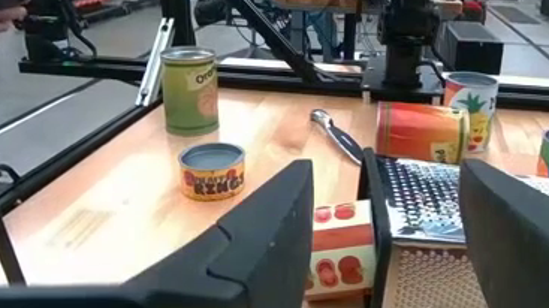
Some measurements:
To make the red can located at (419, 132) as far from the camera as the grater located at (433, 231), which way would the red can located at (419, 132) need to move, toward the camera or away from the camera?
toward the camera
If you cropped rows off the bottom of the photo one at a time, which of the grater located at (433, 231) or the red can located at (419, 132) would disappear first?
the grater
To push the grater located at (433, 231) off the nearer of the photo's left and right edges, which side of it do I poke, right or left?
left
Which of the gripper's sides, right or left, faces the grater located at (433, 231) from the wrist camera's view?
right
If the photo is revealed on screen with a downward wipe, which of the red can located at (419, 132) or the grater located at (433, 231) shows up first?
the red can
